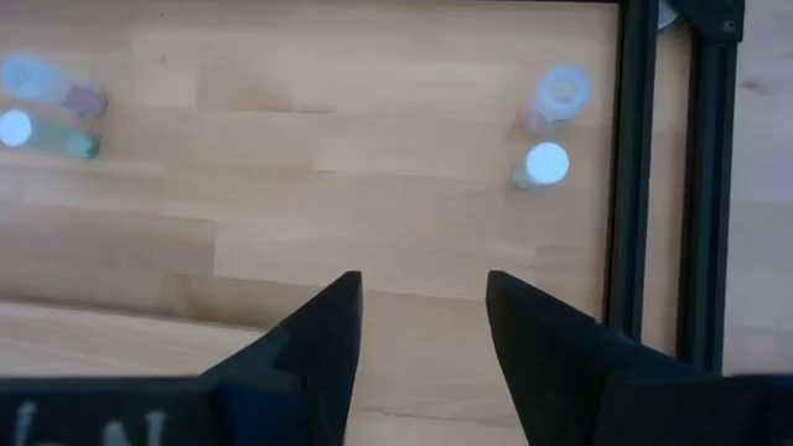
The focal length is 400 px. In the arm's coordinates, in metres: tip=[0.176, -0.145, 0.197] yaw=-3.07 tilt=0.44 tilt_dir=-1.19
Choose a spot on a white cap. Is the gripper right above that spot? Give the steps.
White cap: at (15, 119)
Where the gripper would land: (448, 259)
Gap right in the image ≈ -0.319 m
Gap up in the image ≈ 0.102 m
Image right, in the arm's axes = (cos(yaw), sin(yaw)) = (cos(-3.07), sin(-3.07)) = (-0.997, -0.072)
Image up, in the arm's axes = (-sin(yaw), cos(yaw)) = (0.072, -0.997)
Move = gap right × image right + gap up × image up = -0.319 × (-0.997, -0.072) + 0.102 × (0.072, -0.997) = (0.325, -0.079) m
New position = tip + move = (0.176, -0.145) + (0.325, -0.079) = (0.501, -0.224) m
Distance to move = √(0.325² + (-0.079)²) = 0.334 m
Lined up (within 0.02 m)? 0.334 ≥ 0.02, so no
